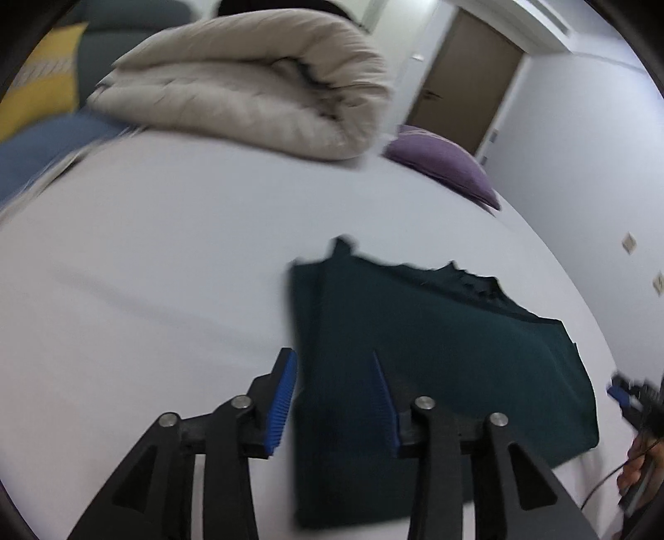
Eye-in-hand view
I'd like to know the distance between the white bed sheet at <166, 270> and the surface at <491, 116>.
Answer: 344.8 cm
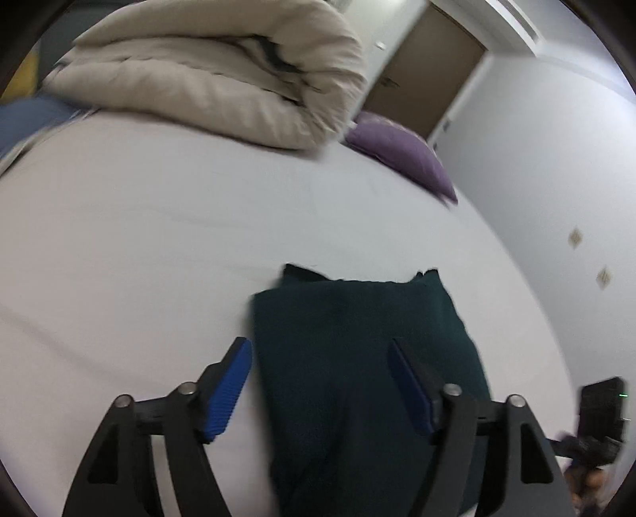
I'd like to know the distance between the white bed at <159, 246> and the surface at <267, 288>.
Answer: 11.5 cm
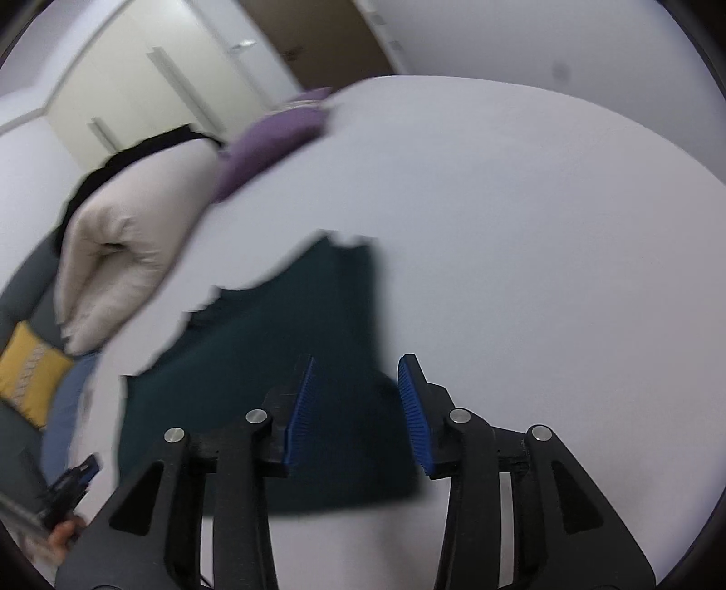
I'd like to know the distance between the surface at <581, 334> and the surface at <136, 266>.
Answer: 96.7 cm
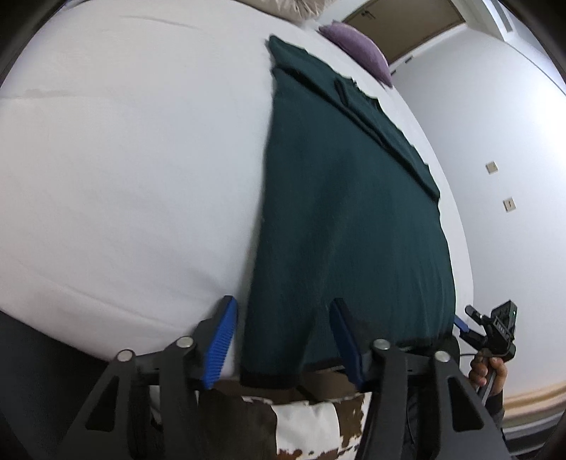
I'd like to know the distance between the surface at <178, 255> and the surface at <162, 81>.
Answer: 15.6 cm
